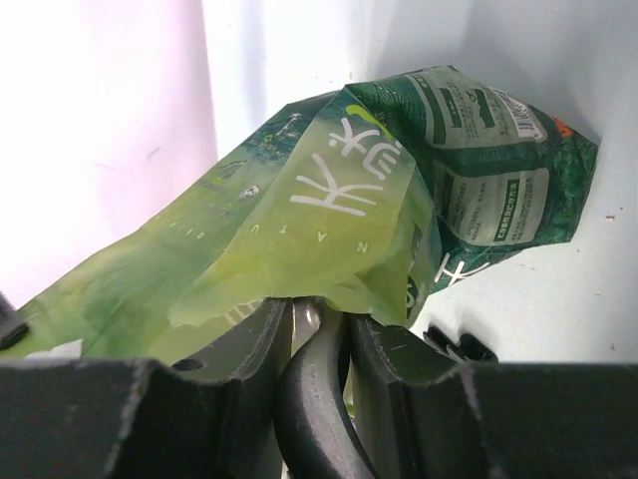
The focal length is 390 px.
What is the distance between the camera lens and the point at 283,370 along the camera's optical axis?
0.10m

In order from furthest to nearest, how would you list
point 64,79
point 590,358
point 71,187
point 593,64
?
1. point 71,187
2. point 64,79
3. point 590,358
4. point 593,64

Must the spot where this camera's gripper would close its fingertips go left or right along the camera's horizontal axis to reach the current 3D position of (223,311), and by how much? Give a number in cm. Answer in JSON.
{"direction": "left", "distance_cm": 3.4}

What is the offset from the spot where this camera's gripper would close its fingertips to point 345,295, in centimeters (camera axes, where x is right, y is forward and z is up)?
(0.8, -3.0, 0.0)

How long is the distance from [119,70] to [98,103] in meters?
0.07

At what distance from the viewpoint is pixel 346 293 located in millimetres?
119

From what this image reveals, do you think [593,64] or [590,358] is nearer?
[593,64]

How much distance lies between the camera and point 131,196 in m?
0.80

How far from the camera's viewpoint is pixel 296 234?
140 mm

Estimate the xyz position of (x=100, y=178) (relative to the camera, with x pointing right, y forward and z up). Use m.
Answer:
(-0.433, 0.750, 0.124)

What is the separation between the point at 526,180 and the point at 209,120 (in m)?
0.72

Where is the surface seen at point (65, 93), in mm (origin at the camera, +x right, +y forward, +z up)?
(-440, 657, 253)

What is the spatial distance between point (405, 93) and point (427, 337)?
251mm

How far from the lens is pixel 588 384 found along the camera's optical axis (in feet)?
0.11

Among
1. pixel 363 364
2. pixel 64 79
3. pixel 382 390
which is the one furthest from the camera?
pixel 64 79

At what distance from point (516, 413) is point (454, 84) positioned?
21.7 cm

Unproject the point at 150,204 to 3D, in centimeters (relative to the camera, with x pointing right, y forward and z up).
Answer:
(-36.9, 82.7, 8.1)

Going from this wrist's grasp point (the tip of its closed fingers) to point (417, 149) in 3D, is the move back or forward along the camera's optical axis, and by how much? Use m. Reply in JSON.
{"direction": "forward", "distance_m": 0.049}

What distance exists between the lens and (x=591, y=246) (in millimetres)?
226

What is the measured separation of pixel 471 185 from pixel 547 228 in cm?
6.2

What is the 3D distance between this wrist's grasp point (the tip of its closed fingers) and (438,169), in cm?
10.2

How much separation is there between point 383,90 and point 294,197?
9.0cm

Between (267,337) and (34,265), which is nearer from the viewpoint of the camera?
(267,337)

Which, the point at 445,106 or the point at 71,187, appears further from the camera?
the point at 71,187

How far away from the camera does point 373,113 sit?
0.19 m

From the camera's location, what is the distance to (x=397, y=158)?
16.3 centimetres

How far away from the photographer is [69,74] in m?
0.65
